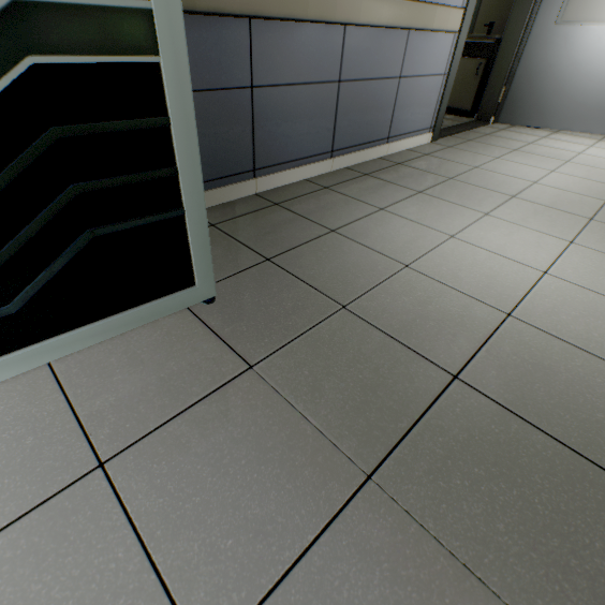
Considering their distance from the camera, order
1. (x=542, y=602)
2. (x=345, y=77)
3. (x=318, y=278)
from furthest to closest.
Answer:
(x=345, y=77)
(x=318, y=278)
(x=542, y=602)

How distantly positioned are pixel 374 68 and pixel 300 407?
2779 millimetres

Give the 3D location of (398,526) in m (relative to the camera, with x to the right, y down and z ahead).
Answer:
(0.23, 0.53, 0.83)

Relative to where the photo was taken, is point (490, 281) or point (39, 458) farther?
point (490, 281)

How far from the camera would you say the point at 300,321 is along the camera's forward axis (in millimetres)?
1384

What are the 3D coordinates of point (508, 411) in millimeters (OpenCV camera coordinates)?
(649, 343, 1111)

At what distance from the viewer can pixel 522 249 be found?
77.7 inches

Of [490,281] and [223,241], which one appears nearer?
[490,281]

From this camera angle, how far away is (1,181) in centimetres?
82

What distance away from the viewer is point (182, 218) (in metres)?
1.19

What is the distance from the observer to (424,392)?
1.15 meters

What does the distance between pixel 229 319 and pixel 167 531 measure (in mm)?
740

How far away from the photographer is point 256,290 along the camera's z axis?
153cm

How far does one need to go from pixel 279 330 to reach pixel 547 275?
1.42 metres

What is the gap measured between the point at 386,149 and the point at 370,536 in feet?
10.8

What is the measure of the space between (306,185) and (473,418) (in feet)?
6.68

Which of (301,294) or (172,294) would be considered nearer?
(172,294)

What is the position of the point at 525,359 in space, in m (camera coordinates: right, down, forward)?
(0.82, 0.21, 1.29)

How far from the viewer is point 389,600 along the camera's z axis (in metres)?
0.73

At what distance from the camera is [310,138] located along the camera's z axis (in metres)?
2.57

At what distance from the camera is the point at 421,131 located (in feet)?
12.0

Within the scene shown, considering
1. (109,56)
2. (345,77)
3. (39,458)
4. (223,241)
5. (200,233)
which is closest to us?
(109,56)

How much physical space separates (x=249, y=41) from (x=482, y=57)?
14.3ft
